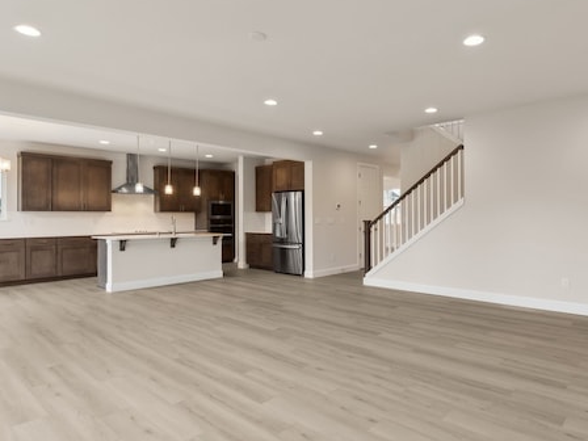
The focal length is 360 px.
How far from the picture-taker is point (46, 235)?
7.90 meters

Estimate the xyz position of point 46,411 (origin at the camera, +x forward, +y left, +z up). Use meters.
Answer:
(2.47, 1.55, -1.21)

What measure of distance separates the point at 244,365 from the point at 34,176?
6.71 m

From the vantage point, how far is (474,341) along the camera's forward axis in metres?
3.46

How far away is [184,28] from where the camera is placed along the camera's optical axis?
9.70 feet

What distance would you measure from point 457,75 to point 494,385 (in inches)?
118

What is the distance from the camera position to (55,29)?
3034 mm

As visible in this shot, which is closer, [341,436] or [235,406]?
[341,436]

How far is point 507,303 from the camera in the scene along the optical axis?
488 cm

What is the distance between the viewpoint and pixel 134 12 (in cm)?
275

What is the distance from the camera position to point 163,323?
441 centimetres

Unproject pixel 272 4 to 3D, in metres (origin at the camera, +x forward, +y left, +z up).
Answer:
(2.57, 0.14, 1.51)

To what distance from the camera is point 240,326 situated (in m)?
4.23

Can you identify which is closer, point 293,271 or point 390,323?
point 390,323

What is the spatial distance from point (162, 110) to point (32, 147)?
13.7ft

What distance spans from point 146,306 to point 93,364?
6.80 feet

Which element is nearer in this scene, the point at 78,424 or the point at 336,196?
the point at 78,424

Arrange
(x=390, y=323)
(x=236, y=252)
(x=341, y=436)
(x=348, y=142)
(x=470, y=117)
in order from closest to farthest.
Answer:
(x=341, y=436) < (x=390, y=323) < (x=470, y=117) < (x=348, y=142) < (x=236, y=252)

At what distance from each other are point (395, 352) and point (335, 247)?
496cm

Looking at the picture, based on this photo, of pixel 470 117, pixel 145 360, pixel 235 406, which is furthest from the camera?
pixel 470 117

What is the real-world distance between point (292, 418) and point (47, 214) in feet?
25.2

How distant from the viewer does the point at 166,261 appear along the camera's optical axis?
710 centimetres

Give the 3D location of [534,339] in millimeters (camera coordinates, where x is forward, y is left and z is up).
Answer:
(3459, -2424, -1190)
